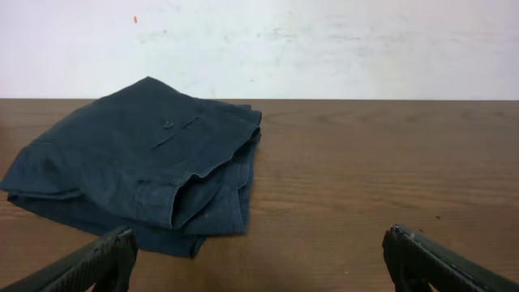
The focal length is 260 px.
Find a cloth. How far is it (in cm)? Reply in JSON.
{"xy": [139, 165], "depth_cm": 27.7}
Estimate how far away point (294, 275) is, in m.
0.257
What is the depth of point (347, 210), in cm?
33.1
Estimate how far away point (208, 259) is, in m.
0.268
